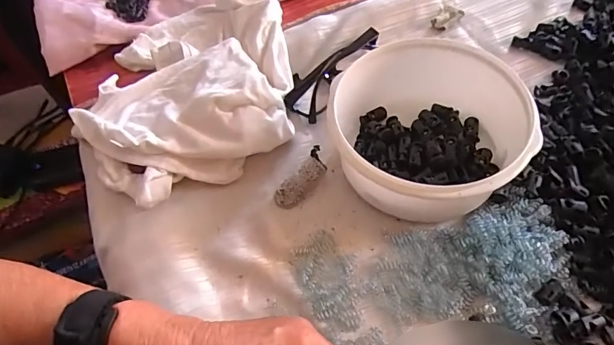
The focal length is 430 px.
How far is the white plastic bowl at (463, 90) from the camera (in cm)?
37.5
